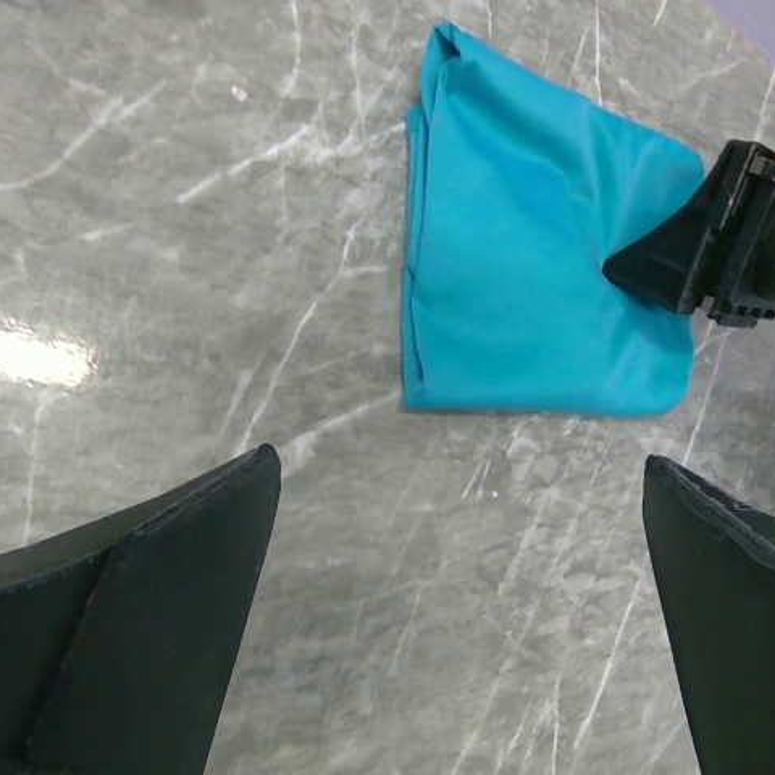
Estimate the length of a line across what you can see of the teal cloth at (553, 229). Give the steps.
Real size ≈ 20.5 cm
Endpoints: (547, 410), (558, 85)
Size in pixels = √((558 − 547)² + (410 − 85)²) = 325 px
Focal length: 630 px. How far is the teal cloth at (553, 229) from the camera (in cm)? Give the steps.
Distance = focal length × real size / size in pixels = 630 × 20.5 / 325 = 39.7 cm
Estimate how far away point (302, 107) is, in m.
0.33
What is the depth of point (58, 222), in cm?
26.7
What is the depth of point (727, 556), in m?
0.10
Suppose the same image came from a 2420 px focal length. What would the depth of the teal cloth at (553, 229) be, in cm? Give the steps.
Distance = focal length × real size / size in pixels = 2420 × 20.5 / 325 = 152.6 cm
